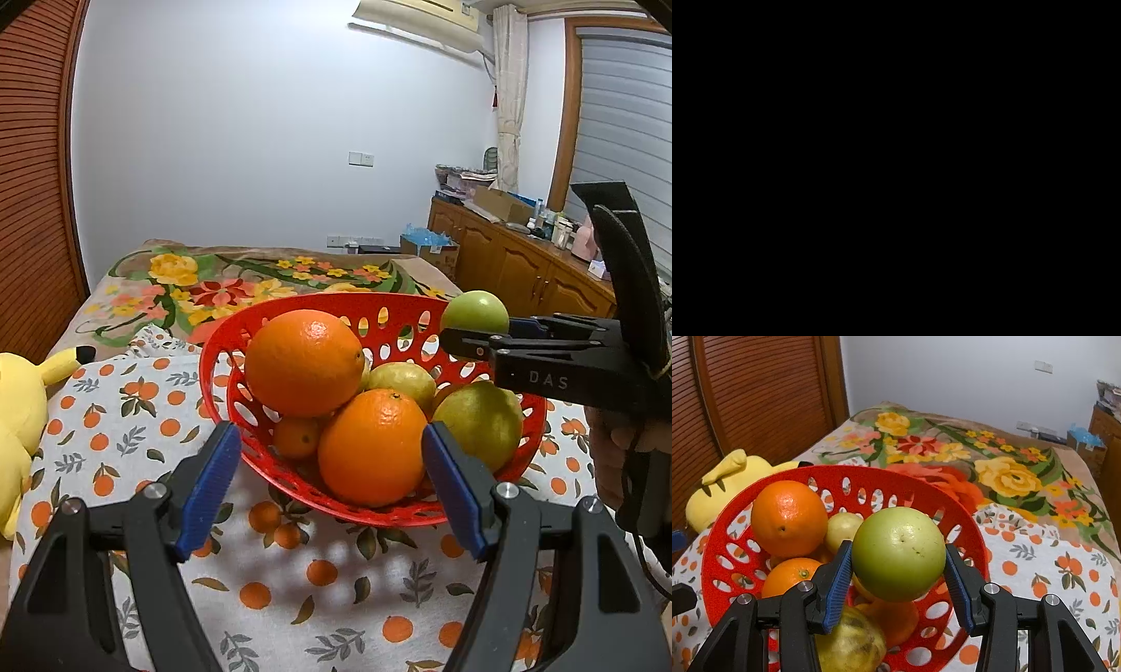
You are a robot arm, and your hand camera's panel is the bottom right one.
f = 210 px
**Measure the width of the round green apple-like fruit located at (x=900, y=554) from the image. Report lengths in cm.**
4.6 centimeters

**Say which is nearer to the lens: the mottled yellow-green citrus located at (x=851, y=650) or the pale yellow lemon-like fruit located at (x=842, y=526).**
the mottled yellow-green citrus

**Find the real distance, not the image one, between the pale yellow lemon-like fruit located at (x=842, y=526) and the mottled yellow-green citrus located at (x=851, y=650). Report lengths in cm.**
13.2 centimeters

